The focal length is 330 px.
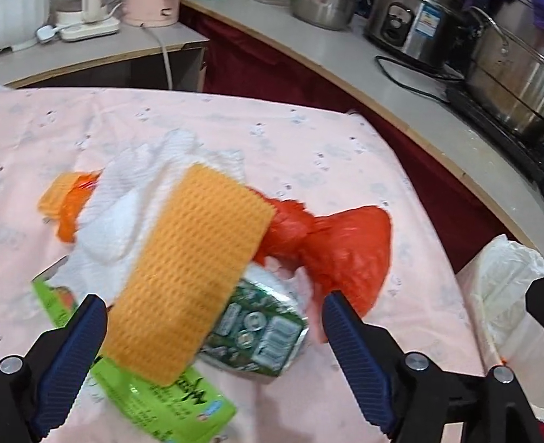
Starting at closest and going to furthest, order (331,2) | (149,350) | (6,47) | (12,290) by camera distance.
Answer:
(149,350) → (12,290) → (6,47) → (331,2)

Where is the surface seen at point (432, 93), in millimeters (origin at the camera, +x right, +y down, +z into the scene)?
(363, -268, 635)

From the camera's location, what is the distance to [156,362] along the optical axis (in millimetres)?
176

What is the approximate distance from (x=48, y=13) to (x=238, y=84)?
506mm

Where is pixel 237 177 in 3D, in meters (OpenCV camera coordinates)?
(-0.025, -0.032, 0.237)

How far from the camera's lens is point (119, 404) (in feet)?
0.56

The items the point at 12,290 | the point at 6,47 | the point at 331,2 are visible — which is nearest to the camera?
the point at 12,290

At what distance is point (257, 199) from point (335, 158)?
22.7 centimetres

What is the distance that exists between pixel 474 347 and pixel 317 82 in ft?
1.70

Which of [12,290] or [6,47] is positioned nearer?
[12,290]

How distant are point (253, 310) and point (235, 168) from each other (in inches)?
3.99

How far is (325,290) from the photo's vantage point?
0.25 meters

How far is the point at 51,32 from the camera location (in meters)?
0.50

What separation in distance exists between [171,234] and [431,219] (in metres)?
0.56

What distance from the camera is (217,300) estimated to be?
0.20 metres

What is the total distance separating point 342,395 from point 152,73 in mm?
673

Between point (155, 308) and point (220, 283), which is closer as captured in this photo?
point (155, 308)

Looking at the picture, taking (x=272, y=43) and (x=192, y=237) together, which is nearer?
(x=192, y=237)

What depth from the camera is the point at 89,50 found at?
52.5cm

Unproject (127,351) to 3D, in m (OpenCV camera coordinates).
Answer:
(-0.081, 0.077, 0.170)

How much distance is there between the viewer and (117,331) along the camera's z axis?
17.2cm

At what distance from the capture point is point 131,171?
0.728 feet

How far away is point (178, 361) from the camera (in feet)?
0.60
